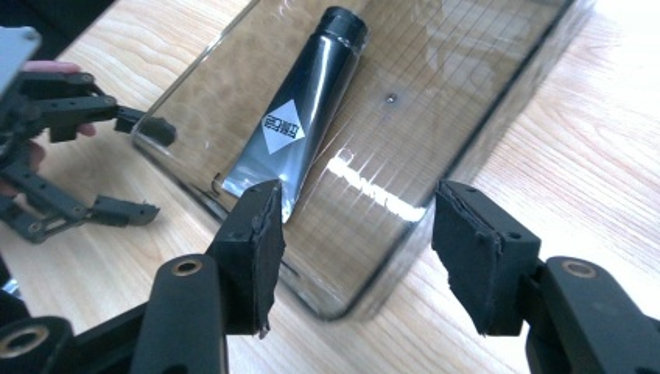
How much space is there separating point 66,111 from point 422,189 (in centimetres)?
24.4

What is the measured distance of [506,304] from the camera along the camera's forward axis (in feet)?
0.239

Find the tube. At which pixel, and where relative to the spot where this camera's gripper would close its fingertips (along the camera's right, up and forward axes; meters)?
(301, 117), offset (-0.027, 0.051, 0.107)

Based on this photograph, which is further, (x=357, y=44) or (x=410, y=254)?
(x=357, y=44)

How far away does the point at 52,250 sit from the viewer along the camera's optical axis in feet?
0.899

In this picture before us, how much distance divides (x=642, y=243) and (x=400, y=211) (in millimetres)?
120

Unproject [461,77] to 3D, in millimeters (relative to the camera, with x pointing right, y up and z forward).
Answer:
(90, 75, 230)

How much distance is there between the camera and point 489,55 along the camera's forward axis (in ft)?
0.755

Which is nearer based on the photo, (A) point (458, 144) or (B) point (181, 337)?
(B) point (181, 337)

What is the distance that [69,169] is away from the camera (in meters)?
0.305

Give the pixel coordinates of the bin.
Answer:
(500,102)

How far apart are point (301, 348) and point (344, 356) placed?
0.085 feet

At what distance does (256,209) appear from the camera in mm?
83

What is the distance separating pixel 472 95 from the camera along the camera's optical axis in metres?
0.222

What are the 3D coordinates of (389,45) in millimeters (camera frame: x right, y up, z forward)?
(46, 106, 255)

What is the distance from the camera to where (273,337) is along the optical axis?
201mm

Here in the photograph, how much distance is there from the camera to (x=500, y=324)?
0.244 feet

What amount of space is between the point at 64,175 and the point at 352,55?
0.910ft

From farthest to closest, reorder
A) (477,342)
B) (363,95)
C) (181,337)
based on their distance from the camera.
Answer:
1. (363,95)
2. (477,342)
3. (181,337)
